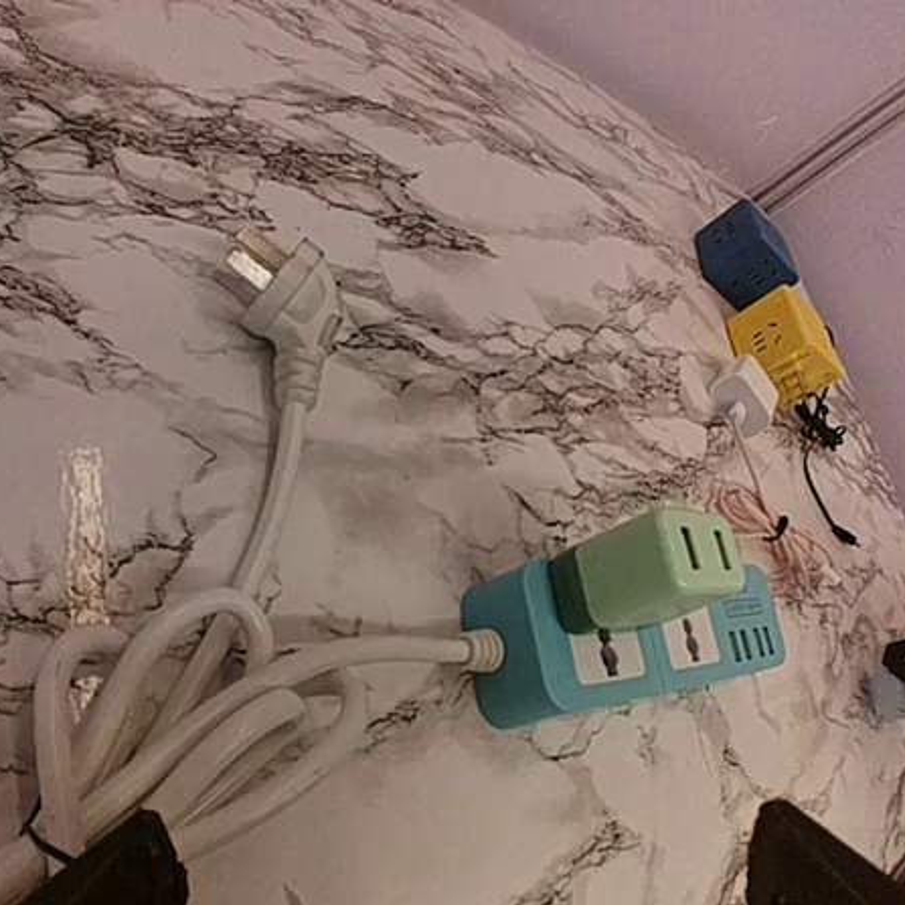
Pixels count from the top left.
1. If a printed copy of the photo were rotated by 180 degrees twice, where would the plug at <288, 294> be, left or right?
Left.
2. Seen from behind a backlit sign showing this photo, does the plug appear to the right or left of the yellow cube at <778, 328>?
Right.
3. Suppose you list the objects from nearest to farthest relative to the camera. Is the plug listed earlier than the yellow cube at <778, 328>?
Yes.
4. Does reaching the yellow cube at <778, 328> with the camera take a longer move than reaching the plug?
Yes.
